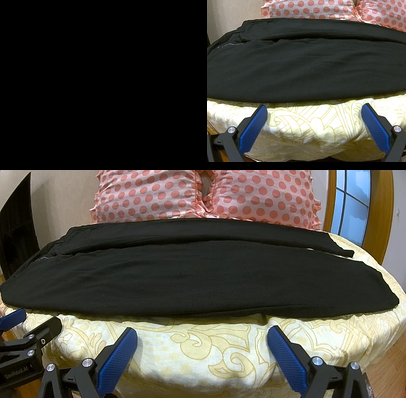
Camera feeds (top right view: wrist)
<question>Is the gap between the camera and the bed at (315, 131) smaller than 57 mm?</question>
<answer>no</answer>
<question>Is distance camera to the surface at (319, 61) smaller than 94 mm?</question>
<answer>no</answer>
<question>Please tell me the depth of the pants at (315, 64) as seen from the camera.</question>
<answer>170 mm</answer>
<question>Has the surface at (288, 58) got more than 110 mm of space between it and the camera?</question>
<answer>yes</answer>
<question>How far away does the surface at (402, 131) sit from the point where this was shot?</question>
<answer>54 mm</answer>
<question>Depth reading at the surface at (329, 142)?</question>
<answer>98 mm</answer>
<question>Guess how far the surface at (352, 29) is from the lens.</question>
<answer>302 mm</answer>
<question>Does the surface at (399, 110) lie beyond 70 mm of the camera?</question>
<answer>yes</answer>
